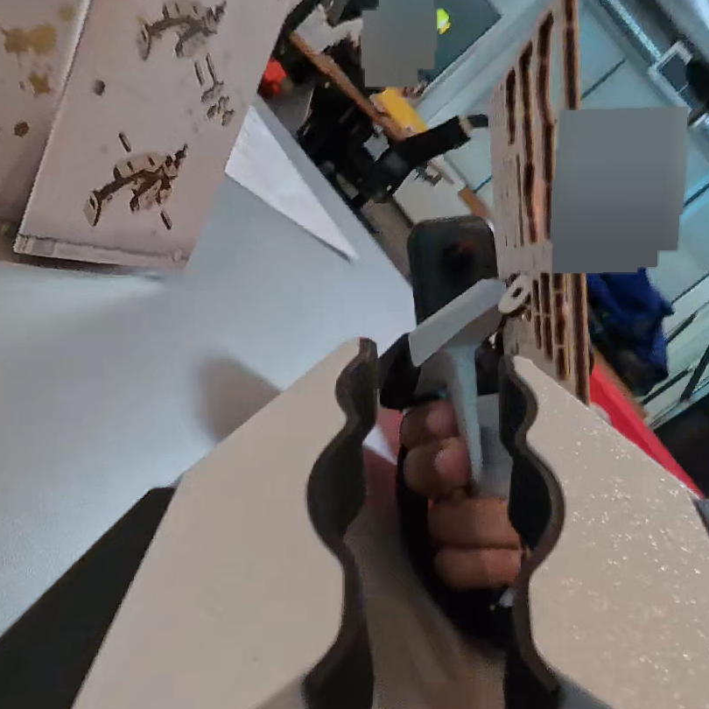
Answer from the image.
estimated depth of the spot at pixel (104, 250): 26 centimeters
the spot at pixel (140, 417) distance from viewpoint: 22 centimeters
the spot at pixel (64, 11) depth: 21 centimeters
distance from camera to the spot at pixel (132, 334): 25 centimeters
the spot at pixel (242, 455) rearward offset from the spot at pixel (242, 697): 4 centimeters
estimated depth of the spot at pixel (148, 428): 22 centimeters
